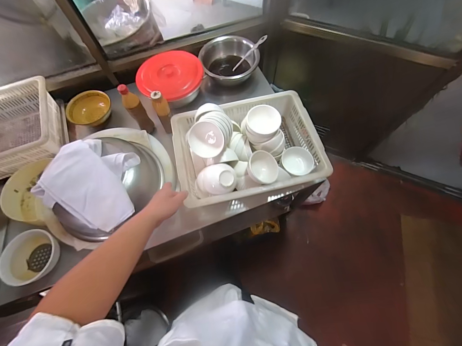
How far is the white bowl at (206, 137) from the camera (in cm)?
67.3
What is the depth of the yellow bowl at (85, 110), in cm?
94.2
